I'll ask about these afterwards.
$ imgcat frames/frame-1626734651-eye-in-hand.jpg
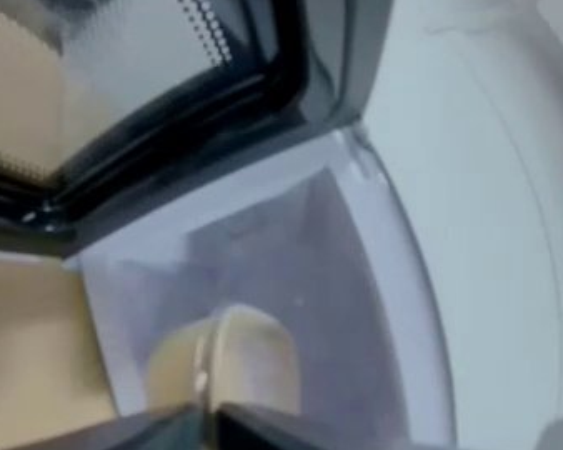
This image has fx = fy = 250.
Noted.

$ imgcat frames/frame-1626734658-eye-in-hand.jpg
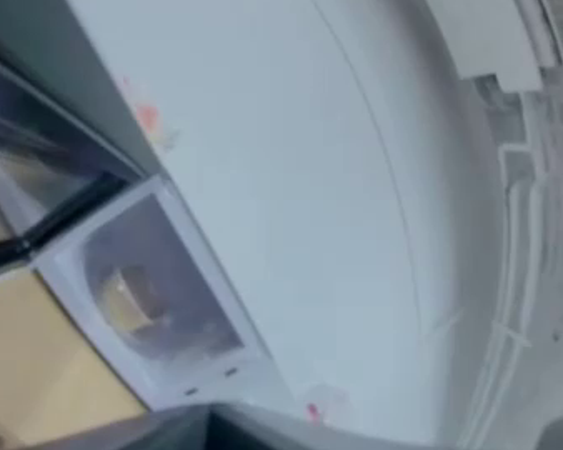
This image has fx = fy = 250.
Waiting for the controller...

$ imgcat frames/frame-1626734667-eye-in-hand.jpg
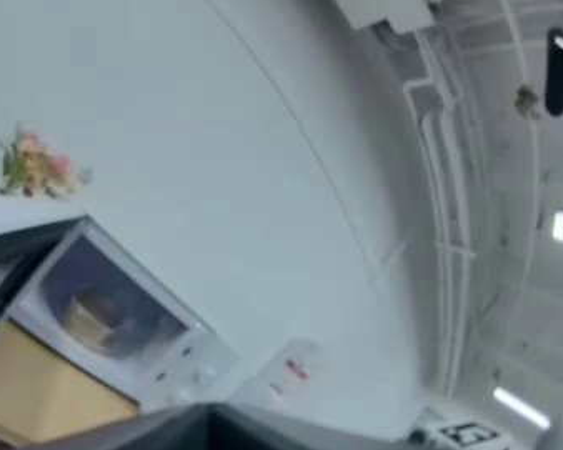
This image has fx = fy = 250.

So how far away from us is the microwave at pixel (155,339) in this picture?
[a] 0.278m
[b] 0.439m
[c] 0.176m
b
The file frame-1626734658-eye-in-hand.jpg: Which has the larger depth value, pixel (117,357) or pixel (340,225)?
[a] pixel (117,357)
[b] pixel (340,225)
b
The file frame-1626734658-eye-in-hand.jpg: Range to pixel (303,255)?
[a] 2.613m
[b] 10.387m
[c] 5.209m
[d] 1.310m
d
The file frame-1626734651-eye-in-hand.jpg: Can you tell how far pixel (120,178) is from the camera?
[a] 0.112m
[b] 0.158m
a
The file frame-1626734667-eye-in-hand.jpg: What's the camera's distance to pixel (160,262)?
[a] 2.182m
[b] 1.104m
b
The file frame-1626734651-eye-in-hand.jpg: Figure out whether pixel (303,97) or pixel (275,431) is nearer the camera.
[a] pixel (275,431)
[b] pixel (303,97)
a
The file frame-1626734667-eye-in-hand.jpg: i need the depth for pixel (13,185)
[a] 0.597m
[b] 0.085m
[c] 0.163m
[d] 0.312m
d
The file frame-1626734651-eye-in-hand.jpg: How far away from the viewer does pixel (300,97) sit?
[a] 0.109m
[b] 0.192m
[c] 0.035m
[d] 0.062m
a
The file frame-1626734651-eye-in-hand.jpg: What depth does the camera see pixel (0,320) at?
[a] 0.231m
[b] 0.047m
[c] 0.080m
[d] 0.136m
c
